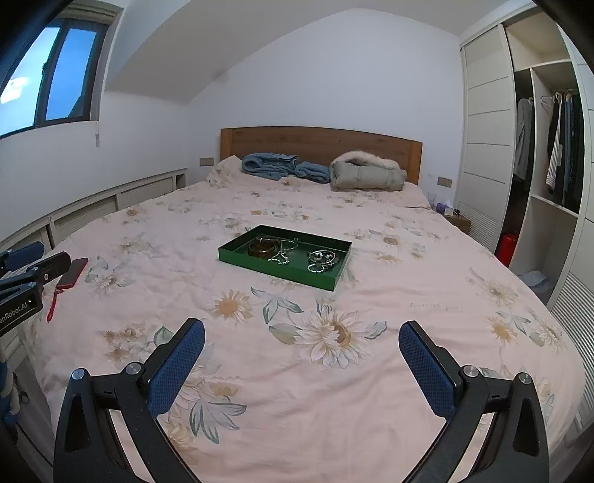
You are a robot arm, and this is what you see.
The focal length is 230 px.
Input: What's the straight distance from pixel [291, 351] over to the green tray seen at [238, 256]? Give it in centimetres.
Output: around 28.7 cm
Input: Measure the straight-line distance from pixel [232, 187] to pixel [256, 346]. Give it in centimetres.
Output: around 139.2 cm
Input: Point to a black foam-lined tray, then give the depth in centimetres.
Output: black foam-lined tray not visible
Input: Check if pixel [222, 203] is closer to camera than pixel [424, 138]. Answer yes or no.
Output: yes
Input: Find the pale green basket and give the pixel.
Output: not in view
